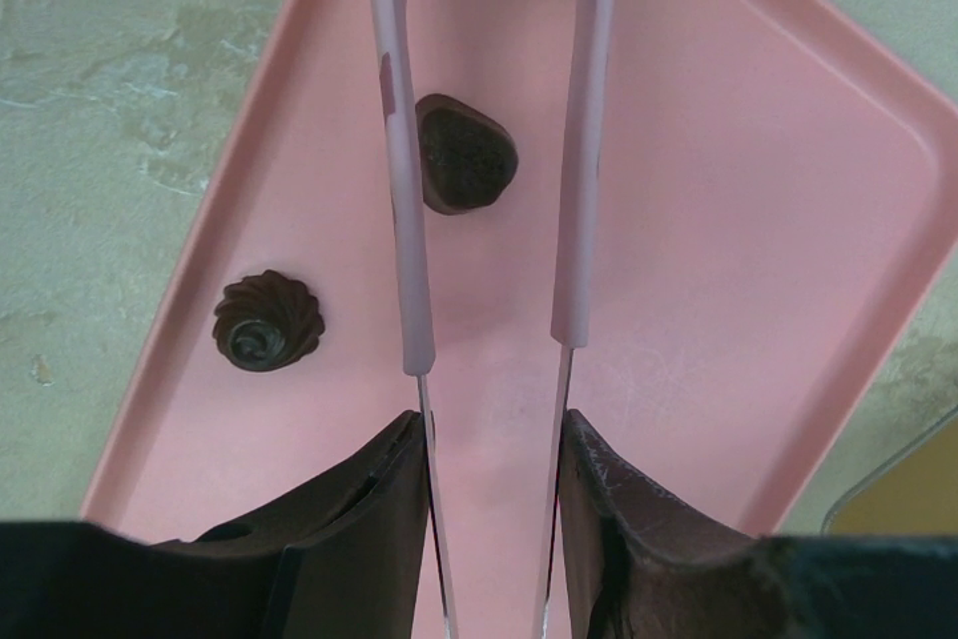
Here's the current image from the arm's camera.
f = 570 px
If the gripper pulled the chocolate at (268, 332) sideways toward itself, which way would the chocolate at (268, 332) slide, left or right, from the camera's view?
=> right
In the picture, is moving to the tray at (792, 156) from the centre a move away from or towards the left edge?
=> away from
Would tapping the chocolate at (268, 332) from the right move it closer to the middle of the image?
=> no
